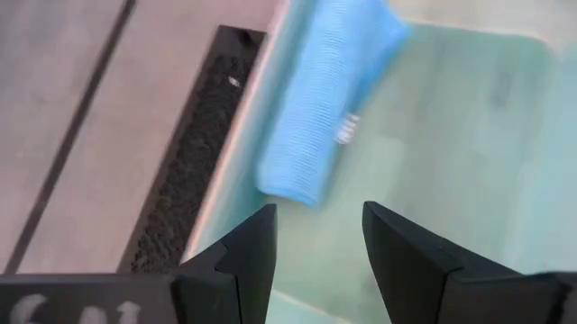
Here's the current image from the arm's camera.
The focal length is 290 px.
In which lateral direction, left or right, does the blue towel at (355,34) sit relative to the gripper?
right
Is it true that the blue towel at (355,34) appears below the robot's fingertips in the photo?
no
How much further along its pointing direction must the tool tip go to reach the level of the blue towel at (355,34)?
approximately 12.1 centimetres
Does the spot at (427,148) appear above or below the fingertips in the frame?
above
